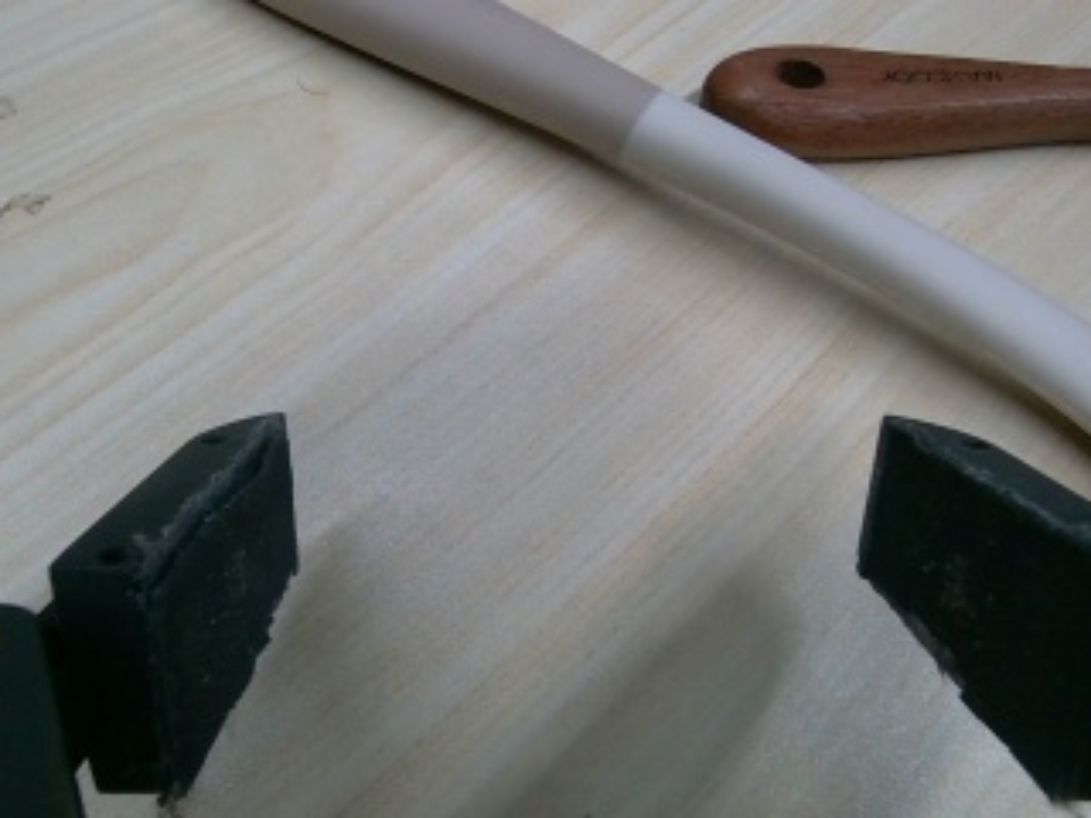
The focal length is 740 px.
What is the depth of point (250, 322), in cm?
12.7
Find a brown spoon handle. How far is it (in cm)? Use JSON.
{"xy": [843, 103], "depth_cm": 14.1}
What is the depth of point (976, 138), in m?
0.148
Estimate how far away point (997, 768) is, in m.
0.102
